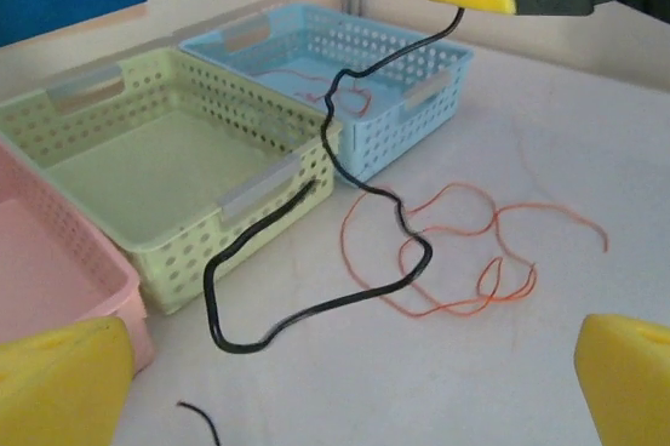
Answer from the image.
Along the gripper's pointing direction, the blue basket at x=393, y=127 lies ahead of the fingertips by 36.9 cm.
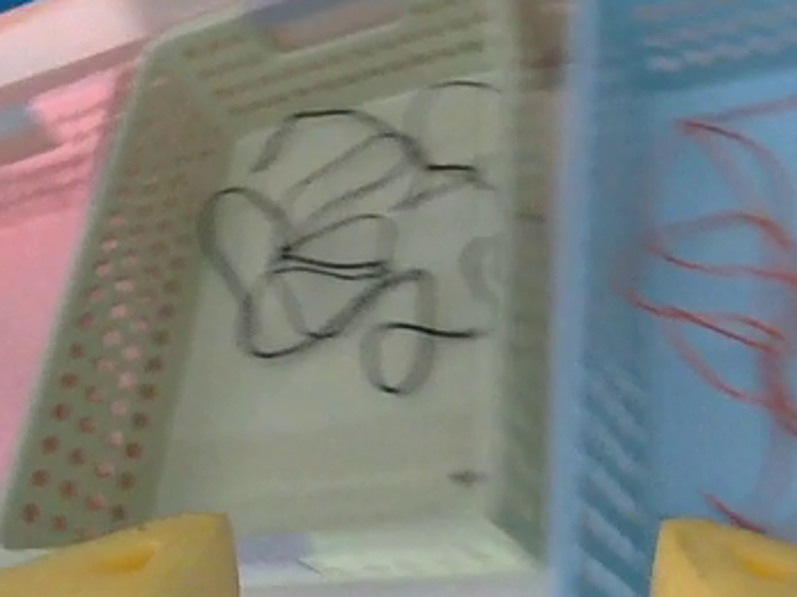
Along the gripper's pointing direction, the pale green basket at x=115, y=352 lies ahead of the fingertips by 28.2 cm.
